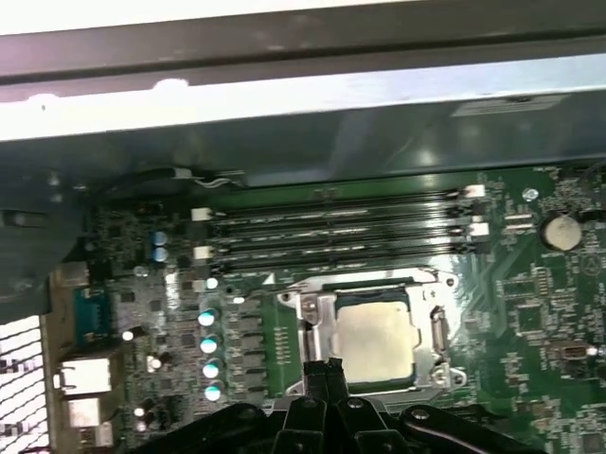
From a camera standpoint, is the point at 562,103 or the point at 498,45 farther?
the point at 562,103

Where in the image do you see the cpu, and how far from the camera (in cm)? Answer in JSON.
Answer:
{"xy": [374, 336], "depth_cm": 20.7}

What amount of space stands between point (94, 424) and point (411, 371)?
167mm

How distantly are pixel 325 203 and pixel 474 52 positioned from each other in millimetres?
149

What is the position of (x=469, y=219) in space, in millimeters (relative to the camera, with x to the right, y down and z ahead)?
(92, -6, 206)

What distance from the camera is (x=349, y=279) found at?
21.3 cm

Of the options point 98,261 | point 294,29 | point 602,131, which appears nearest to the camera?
point 294,29

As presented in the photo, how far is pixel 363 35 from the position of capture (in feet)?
0.217

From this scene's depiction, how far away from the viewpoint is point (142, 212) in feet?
0.705

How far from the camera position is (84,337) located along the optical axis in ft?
0.665

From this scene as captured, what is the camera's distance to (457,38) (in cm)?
6.7

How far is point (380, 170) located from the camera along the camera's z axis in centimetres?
20.2

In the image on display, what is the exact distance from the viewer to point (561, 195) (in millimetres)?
217

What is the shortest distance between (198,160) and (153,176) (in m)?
0.021

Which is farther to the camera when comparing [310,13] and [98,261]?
[98,261]

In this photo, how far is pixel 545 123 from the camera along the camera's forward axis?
0.133 metres

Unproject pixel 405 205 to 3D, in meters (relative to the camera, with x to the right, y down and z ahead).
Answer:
(0.060, -0.014, 0.214)

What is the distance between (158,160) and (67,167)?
33mm
